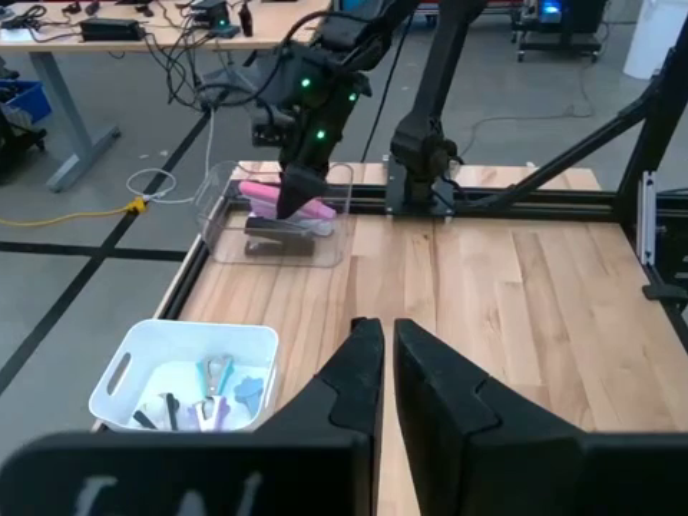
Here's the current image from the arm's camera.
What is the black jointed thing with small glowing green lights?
A robot arm
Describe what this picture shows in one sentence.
A black gripper points out over a wooden tabletop holding a white bin of small items and a clear container with pink and dark objects, while a black robot arm reaches into the clear container.
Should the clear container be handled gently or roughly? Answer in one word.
Gently
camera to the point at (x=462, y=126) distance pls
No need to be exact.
2.9 m
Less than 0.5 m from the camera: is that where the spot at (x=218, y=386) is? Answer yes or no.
no
